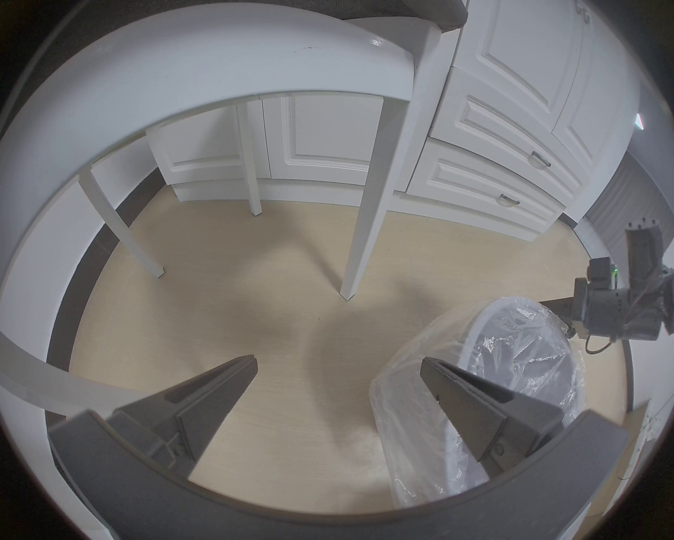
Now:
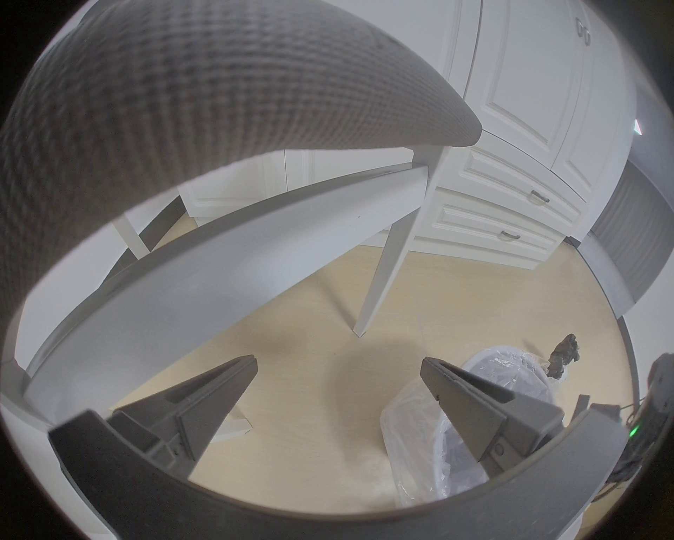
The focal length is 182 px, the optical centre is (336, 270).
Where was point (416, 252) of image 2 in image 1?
[410, 214]
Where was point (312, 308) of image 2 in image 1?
[295, 270]
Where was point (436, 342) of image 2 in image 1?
[433, 307]
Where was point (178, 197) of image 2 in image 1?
[156, 169]
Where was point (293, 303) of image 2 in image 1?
[274, 266]
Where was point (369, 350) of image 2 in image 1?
[357, 315]
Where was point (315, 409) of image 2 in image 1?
[297, 382]
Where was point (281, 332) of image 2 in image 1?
[259, 296]
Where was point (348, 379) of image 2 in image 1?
[334, 347]
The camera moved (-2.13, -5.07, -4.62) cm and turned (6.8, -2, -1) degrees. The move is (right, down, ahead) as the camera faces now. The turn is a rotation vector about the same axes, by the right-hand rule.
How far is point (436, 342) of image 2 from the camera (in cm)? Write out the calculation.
Match in image 1: (433, 307)
Lens distortion: too large to triangulate
Estimated depth ≈ 42.5 cm
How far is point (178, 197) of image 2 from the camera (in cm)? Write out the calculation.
Match in image 1: (156, 169)
Lens distortion: too large to triangulate
Estimated depth ≈ 64.2 cm
